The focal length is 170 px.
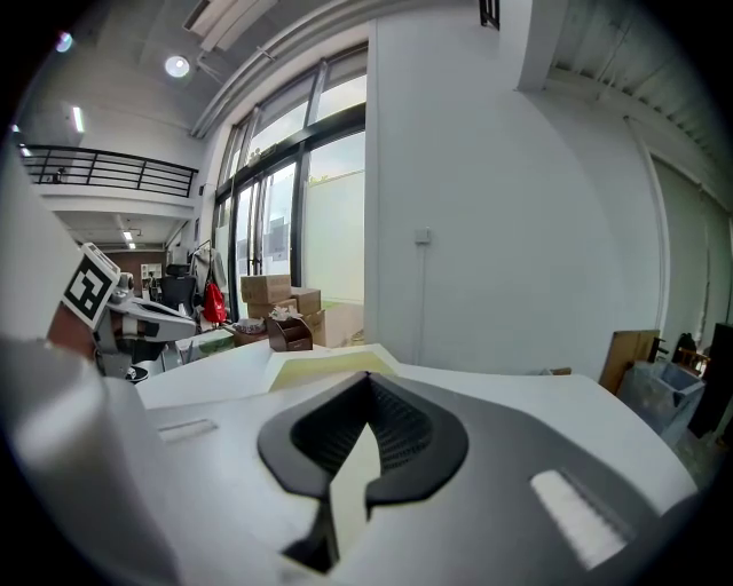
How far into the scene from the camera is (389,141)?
0.959 metres

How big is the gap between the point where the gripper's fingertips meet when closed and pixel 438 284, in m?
0.927

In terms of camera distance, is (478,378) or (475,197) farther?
(475,197)

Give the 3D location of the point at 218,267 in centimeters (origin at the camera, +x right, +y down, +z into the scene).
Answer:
(-247.5, -36.1, 229.2)

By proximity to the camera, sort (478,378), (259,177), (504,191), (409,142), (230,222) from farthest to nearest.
(230,222), (259,177), (409,142), (504,191), (478,378)

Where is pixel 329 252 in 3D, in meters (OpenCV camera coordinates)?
(-0.384, -0.354, 1.614)

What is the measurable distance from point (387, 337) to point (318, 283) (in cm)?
95.5

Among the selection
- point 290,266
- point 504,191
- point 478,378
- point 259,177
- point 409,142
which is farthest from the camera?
point 259,177

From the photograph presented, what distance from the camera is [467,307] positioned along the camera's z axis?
88.2 centimetres

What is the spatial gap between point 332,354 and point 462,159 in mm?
1195

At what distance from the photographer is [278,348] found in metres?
0.541

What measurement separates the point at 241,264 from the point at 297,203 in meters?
1.474

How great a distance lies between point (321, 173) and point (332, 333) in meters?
1.693

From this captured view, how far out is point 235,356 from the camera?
0.489m

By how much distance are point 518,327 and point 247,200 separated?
342.2 cm

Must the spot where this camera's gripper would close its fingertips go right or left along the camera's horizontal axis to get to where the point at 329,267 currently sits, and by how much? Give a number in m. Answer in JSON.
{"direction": "left", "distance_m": 0.379}

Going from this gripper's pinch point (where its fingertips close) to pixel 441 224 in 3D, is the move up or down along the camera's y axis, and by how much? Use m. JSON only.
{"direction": "up", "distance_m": 0.418}

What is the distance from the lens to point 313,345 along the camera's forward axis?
615 millimetres

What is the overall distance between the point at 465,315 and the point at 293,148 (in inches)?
96.86

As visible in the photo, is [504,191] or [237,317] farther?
[237,317]

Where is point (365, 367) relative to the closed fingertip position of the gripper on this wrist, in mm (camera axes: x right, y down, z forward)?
(-2, 150, 316)

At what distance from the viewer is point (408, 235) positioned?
3.235 feet

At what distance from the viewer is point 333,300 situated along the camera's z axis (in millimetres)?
1638

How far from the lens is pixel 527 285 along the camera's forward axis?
29.08 inches

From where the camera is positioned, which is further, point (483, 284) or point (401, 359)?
point (401, 359)

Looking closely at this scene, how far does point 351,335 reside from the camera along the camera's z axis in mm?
1583

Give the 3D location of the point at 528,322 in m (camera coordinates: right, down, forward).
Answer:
(0.874, 0.181, 0.744)
